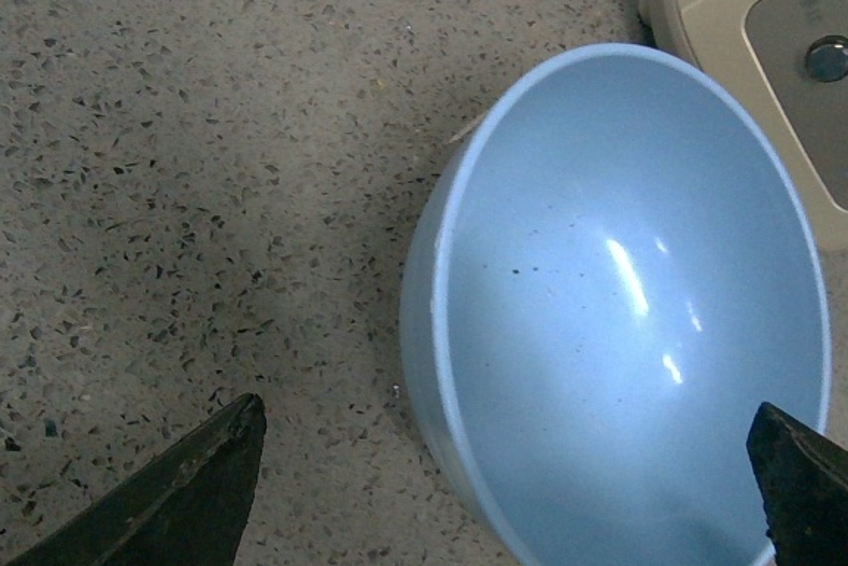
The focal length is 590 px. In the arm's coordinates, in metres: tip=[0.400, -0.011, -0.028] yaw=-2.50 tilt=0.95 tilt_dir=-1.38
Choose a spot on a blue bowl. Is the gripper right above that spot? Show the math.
Blue bowl: at (614, 289)
Where the gripper would land: (358, 441)
Offset right in the image: about 0.081 m
Offset up in the image: about 0.053 m
Image right, in the arm's axes = (cos(yaw), sin(yaw)) = (cos(-2.50), sin(-2.50)) = (-0.801, -0.598)
Image up, in the arm's axes = (-sin(yaw), cos(yaw)) = (0.598, -0.801)
Move = offset right * image right + offset up * image up = 0.081 * (-0.801, -0.598) + 0.053 * (0.598, -0.801) = (-0.033, -0.091) m
Target = tip + move = (0.400, -0.011) + (-0.033, -0.091) = (0.367, -0.102) m
Length of the move = sqrt((-0.033)^2 + (-0.091)^2) = 0.097 m
Lined up (within 0.02 m)? 0.097 >= 0.02, so no
